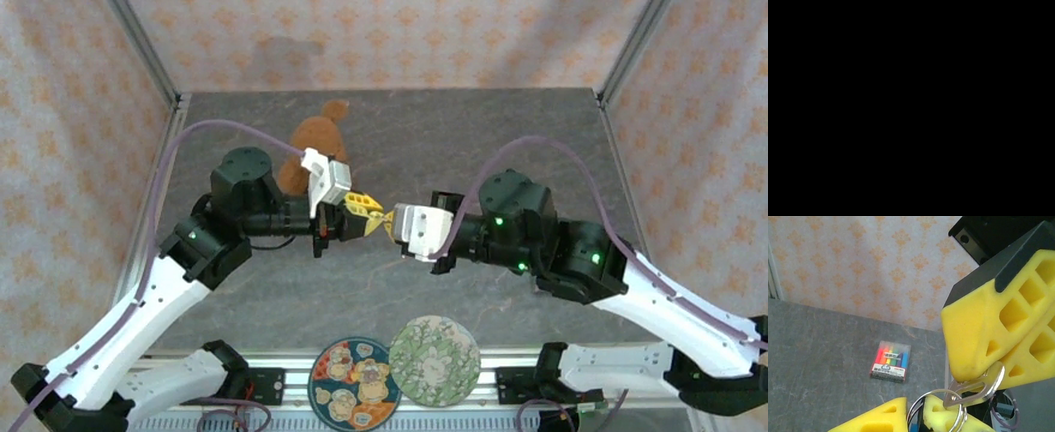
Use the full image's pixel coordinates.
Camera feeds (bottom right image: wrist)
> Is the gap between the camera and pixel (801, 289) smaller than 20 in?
No.
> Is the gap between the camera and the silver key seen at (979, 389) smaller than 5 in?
Yes.
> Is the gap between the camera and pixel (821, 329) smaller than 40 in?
Yes.
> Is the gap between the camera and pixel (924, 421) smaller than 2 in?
No.
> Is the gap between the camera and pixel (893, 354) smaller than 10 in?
No.
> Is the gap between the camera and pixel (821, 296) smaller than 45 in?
Yes.
